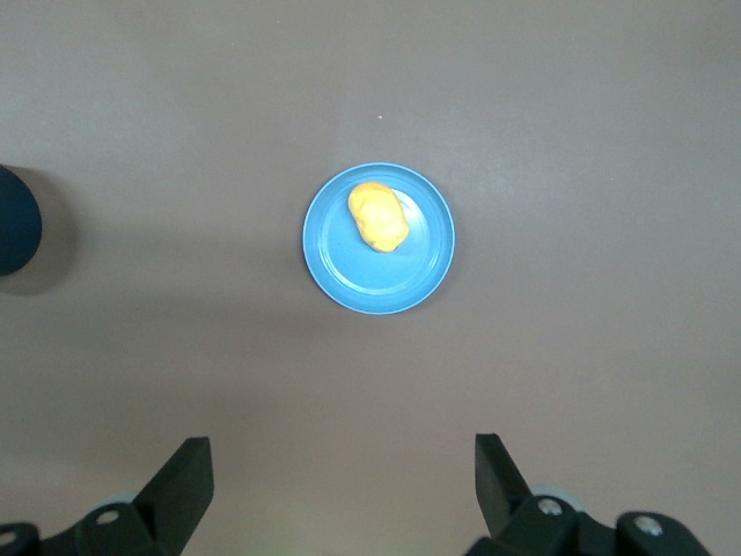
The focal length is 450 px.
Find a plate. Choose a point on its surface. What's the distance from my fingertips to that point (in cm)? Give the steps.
Where the fingertips would meet: pixel (343, 443), depth ≈ 16.4 cm
Plate: pixel (393, 279), depth ≈ 60.6 cm
Forward = object depth − fingertip depth = 60.6 − 16.4 = 44.2 cm
Right of the fingertips ≈ 3.7 cm
Down from the fingertips ≈ -6.0 cm
Total distance = √(forward² + right² + down²) = √(44.2² + 3.7² + (-6.0)²) = 44.8 cm
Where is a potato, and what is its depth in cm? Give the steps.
Pixel: (379, 216)
Edges: (365, 182), (394, 251)
Size in pixels = √((394 − 365)² + (251 − 182)²) = 75 px
Physical size ≈ 9.2 cm
Depth = focal length × physical size / size in pixels = 450 × 9.2 / 75 = 55.2 cm
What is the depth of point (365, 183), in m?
0.567
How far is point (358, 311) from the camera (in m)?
0.621
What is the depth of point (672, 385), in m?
0.628
